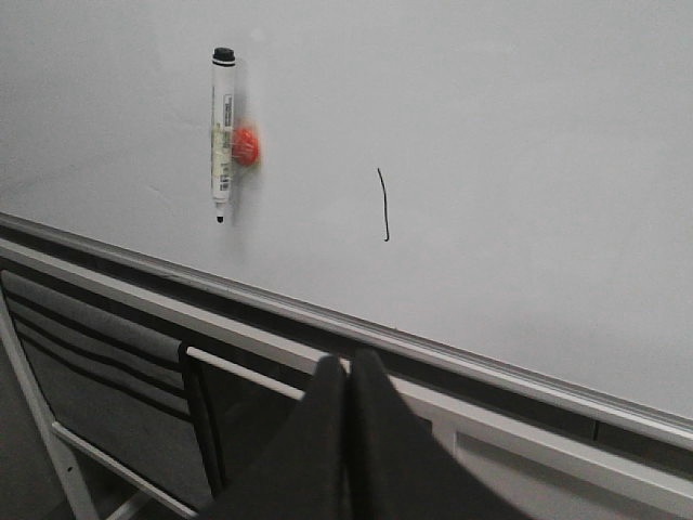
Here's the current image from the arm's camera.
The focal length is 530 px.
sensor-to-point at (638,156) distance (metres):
0.266
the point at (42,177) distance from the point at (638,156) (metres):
0.590
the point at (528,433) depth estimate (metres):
0.371
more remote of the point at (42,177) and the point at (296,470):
point at (42,177)
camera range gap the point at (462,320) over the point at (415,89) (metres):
0.047
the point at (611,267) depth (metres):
0.294
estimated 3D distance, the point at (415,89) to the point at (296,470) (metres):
0.277
